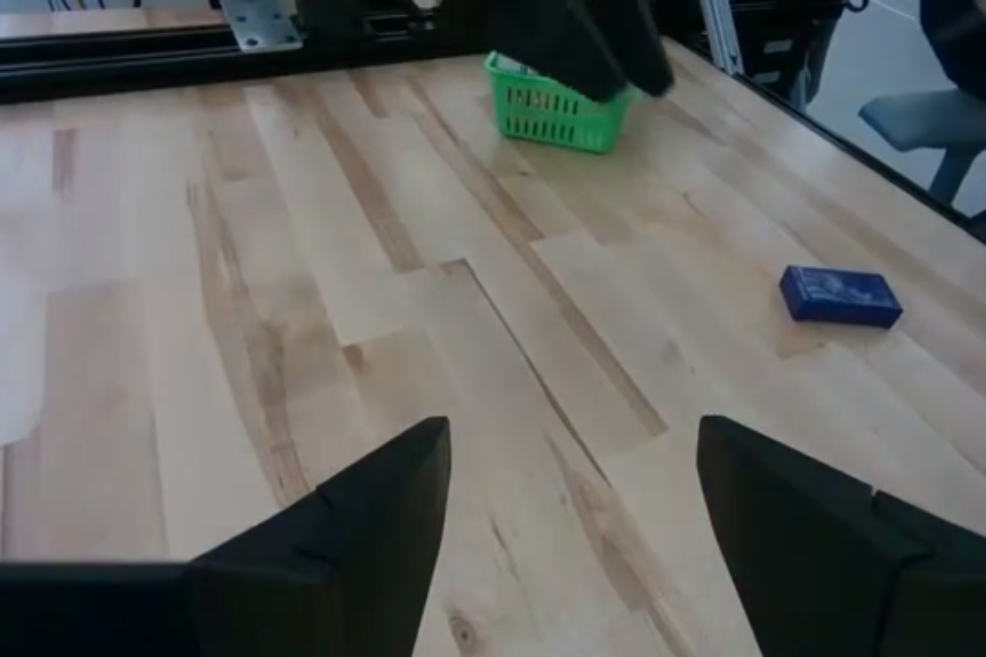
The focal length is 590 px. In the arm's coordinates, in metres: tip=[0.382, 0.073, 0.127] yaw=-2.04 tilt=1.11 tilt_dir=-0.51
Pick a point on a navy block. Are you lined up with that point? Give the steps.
Navy block: pixel (842, 294)
Going straight down, the gripper lands: below the picture
Offset right in the picture ~ 0.188 m
Offset up in the picture ~ 0.194 m
Picture right, in the arm's axes = (cos(yaw), sin(yaw)) = (cos(-2.04), sin(-2.04)) = (-0.452, -0.892)
Picture up, in the arm's axes = (-sin(yaw), cos(yaw)) = (0.892, -0.452)
Move = offset right * picture right + offset up * picture up = 0.188 * (-0.452, -0.892) + 0.194 * (0.892, -0.452) = (0.088, -0.255) m
Goal = tip + move = (0.382, 0.073) + (0.088, -0.255) = (0.470, -0.182) m
Length of the move = sqrt(0.088**2 + (-0.255)**2) = 0.270 m
Lined up (within 0.02 m)? 0.270 >= 0.02, so no
